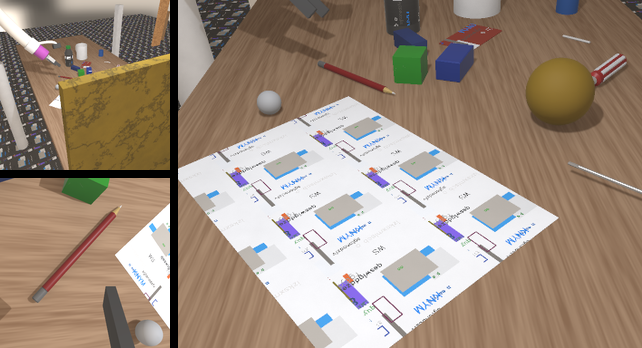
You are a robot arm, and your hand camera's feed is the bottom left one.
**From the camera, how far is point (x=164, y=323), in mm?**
Roughly 209 mm.

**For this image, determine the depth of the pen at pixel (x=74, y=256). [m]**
Roughly 0.164 m.

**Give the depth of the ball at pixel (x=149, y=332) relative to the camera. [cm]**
Roughly 16.9 cm.

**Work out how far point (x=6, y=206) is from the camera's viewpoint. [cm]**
Roughly 15.0 cm.

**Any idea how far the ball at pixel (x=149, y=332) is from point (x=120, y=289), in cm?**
Roughly 5.1 cm.

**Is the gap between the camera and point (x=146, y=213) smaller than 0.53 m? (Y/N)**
Y.

